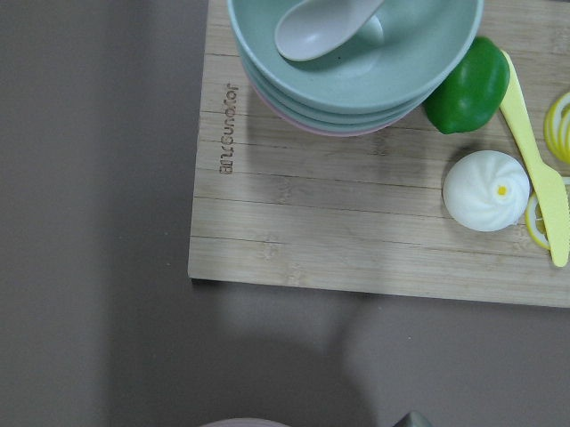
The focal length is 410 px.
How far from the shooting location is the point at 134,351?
13.40 inches

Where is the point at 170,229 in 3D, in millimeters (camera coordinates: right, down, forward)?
(-95, 14, 337)

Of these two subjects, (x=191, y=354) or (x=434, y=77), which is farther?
(x=191, y=354)

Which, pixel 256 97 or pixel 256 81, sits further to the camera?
pixel 256 97

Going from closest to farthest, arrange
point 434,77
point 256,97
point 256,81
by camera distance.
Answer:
point 434,77
point 256,81
point 256,97

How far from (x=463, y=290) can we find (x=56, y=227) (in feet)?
1.091

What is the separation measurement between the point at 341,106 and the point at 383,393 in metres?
0.246

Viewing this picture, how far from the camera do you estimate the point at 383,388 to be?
338 millimetres

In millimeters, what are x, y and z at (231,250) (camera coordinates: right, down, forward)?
(-43, 30, 323)

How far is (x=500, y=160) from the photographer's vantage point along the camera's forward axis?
293 millimetres

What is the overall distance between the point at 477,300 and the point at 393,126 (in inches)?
5.98

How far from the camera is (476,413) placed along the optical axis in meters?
0.337

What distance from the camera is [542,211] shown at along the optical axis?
1.034 feet

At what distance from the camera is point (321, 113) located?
0.226 m

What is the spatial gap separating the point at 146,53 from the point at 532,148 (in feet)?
1.025

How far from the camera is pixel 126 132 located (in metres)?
0.336

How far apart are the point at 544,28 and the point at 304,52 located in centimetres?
20.7

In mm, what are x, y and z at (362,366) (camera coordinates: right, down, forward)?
(63, 126, 337)

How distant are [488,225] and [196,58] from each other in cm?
26.0

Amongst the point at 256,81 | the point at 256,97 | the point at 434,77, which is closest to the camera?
the point at 434,77

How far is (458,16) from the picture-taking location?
0.760 feet

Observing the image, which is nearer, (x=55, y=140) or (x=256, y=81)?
(x=256, y=81)

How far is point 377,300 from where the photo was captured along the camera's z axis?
33.6cm
